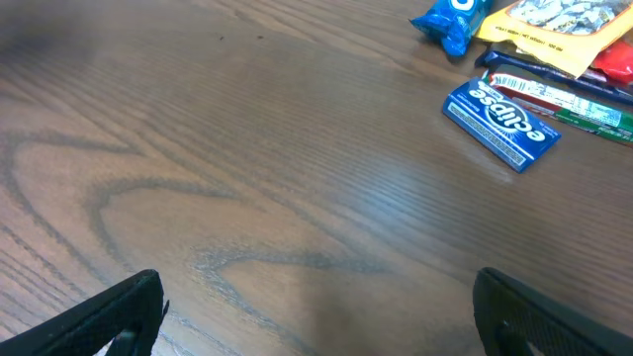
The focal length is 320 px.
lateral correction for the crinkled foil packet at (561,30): 8 in to the right
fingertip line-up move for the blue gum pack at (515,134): 6 in to the right, 0 in up
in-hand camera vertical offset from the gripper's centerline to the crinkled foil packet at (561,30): 3 in up
